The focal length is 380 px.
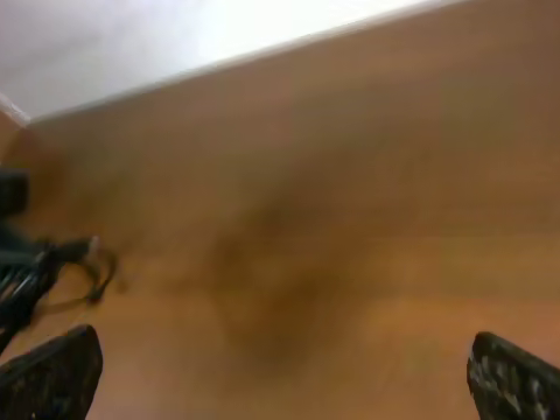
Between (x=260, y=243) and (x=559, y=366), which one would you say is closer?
(x=559, y=366)

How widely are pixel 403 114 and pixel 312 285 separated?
0.802 feet

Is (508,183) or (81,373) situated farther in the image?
(508,183)

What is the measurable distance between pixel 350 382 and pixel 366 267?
107 millimetres

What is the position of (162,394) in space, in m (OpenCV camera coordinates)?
(-0.120, 0.190, 0.391)

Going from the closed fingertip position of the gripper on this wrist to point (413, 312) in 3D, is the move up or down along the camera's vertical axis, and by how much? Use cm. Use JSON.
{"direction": "down", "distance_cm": 5.5}

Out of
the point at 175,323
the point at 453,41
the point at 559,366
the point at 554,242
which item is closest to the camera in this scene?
the point at 559,366

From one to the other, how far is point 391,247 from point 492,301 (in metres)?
0.10

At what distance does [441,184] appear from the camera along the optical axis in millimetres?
391

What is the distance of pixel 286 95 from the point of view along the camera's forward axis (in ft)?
1.97

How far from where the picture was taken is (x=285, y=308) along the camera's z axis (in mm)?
387

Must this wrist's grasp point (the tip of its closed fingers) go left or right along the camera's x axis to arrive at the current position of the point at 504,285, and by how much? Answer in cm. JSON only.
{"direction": "right", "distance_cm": 18.6}

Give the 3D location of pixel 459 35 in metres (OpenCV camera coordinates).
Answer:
(0.247, -0.240, 0.511)

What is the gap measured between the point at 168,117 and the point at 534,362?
72.8 centimetres

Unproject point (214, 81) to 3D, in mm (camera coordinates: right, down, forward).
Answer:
(-125, -246, 724)

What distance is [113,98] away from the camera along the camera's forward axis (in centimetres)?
88.2

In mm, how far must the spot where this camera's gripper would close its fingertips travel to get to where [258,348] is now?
299

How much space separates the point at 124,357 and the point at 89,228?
26.5 centimetres

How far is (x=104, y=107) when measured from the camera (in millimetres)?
874

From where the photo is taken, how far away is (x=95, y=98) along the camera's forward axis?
909mm

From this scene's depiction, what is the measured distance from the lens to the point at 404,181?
41.3cm

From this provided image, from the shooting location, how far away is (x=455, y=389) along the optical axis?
28.5cm

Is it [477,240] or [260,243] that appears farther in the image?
[260,243]

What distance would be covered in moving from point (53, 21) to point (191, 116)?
361mm

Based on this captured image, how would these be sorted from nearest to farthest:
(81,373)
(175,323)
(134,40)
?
(81,373), (175,323), (134,40)

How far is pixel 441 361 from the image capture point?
0.30 metres

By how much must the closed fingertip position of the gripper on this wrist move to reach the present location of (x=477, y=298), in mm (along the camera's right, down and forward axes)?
(165, 40, 220)
